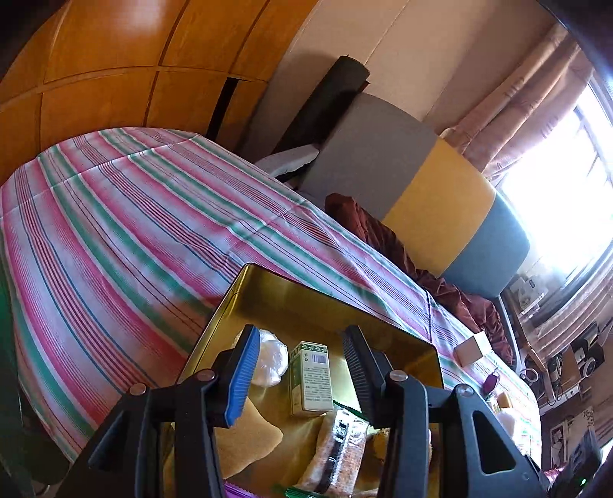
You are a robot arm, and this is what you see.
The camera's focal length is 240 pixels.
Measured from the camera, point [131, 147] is 36.2 centimeters away.
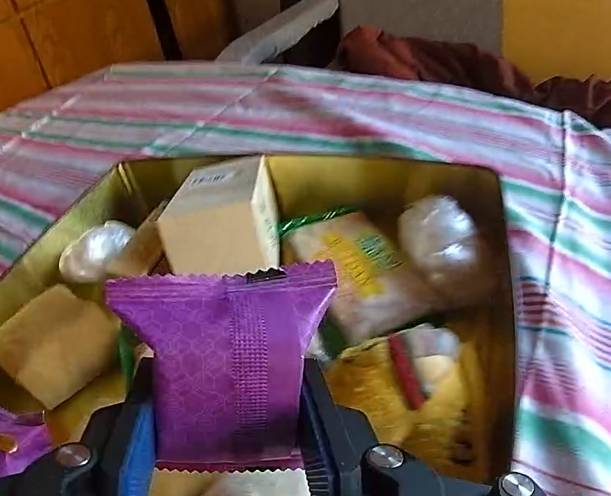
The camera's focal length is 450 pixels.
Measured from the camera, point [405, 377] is 15.2 centimeters away.
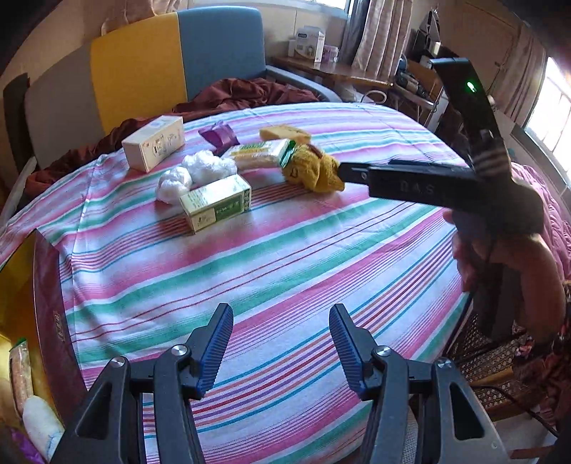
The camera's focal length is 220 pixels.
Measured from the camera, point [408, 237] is 24.2 centimeters away.
